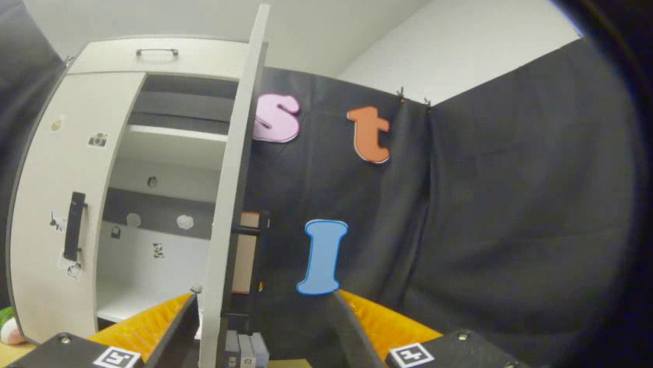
The surface at (454, 87) lies at roughly 103cm from the camera.
The surface at (102, 125) lies at roughly 31cm from the camera.
The surface at (123, 354) lies at roughly 5cm from the camera.
The surface at (195, 154) lies at roughly 52cm from the camera.
The surface at (304, 35) lies at roughly 168cm from the camera.
The surface at (286, 351) lies at roughly 70cm from the camera.
